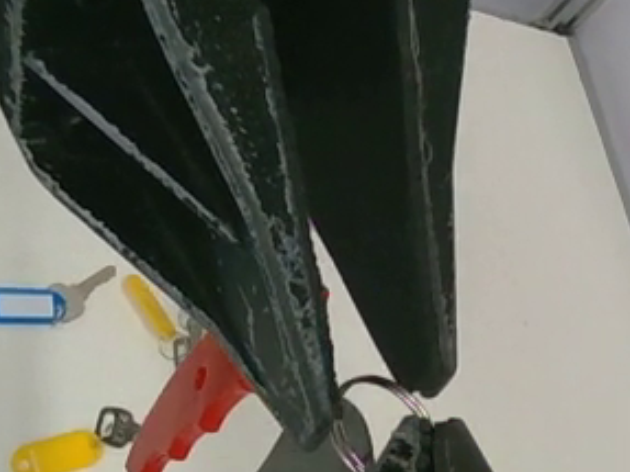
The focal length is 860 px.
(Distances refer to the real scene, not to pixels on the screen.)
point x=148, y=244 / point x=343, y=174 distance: 4 centimetres
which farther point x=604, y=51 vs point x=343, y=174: point x=604, y=51
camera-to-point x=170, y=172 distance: 15 centimetres
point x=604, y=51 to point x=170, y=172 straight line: 87 centimetres
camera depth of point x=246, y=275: 15 centimetres
